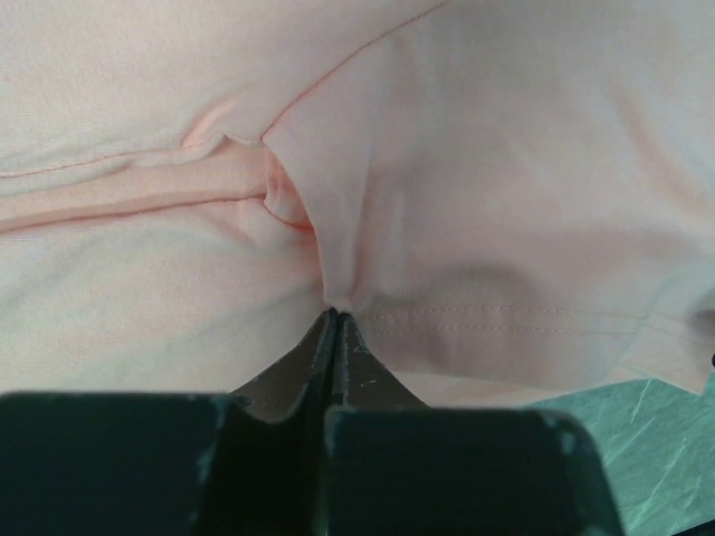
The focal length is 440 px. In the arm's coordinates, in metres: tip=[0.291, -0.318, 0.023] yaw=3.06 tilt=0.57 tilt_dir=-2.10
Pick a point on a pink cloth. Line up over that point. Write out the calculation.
Pink cloth: at (480, 178)
Spot straight below the gripper: (335, 315)
Error right in the image ≈ 0.050 m
Error up in the image ≈ 0.046 m
Image right, in the arm's axes = (cos(yaw), sin(yaw)) = (cos(3.06), sin(3.06)) = (-0.997, 0.082)
Image up, in the arm's axes = (-sin(yaw), cos(yaw)) = (-0.082, -0.997)
Move = error right * image right + error up * image up = 0.050 * (-0.997, 0.082) + 0.046 * (-0.082, -0.997) = (-0.054, -0.042) m
Target = tip + move = (0.291, -0.318) + (-0.054, -0.042) = (0.237, -0.360) m
Length of the move = sqrt((-0.054)^2 + (-0.042)^2) = 0.068 m
Already lined up (within 0.02 m)? 0.068 >= 0.02, so no
